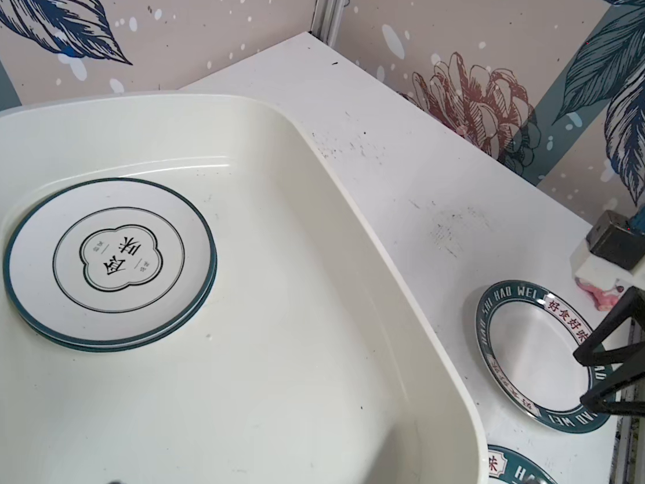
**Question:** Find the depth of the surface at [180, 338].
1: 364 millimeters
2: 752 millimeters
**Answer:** 1: 364 millimeters

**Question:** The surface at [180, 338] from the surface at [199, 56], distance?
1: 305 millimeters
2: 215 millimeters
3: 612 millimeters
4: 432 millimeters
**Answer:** 4: 432 millimeters

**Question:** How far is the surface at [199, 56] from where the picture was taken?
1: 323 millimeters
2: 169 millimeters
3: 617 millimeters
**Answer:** 3: 617 millimeters

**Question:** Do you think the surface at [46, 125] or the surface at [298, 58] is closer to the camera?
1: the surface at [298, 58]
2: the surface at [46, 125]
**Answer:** 2: the surface at [46, 125]

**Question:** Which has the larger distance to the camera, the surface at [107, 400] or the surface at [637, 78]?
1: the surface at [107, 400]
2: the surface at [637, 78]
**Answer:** 2: the surface at [637, 78]

